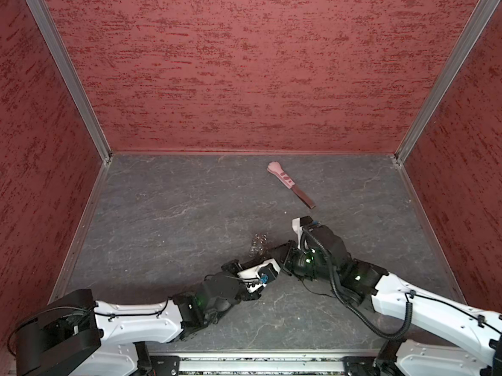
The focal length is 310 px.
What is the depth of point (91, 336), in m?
0.43
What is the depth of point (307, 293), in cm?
88.7
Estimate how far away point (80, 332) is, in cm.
43.4
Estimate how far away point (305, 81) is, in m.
1.01
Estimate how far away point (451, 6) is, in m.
0.85
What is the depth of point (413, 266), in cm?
94.0
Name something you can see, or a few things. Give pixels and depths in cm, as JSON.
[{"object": "aluminium front rail", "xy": [200, 373], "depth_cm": 76.4}, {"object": "pink handled knife", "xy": [274, 167], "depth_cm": 115.1}]
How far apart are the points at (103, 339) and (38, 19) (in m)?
0.87
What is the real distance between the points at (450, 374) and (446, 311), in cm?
14.9
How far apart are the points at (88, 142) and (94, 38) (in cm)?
39.3
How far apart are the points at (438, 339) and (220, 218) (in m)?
0.68
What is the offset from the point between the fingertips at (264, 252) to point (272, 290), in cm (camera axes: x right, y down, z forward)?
3.2, 13.3, 10.1
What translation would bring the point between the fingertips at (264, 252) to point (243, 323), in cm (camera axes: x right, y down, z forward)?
-5.3, 20.2, 4.7
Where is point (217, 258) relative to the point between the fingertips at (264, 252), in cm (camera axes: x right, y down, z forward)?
-12.9, 5.7, 16.5
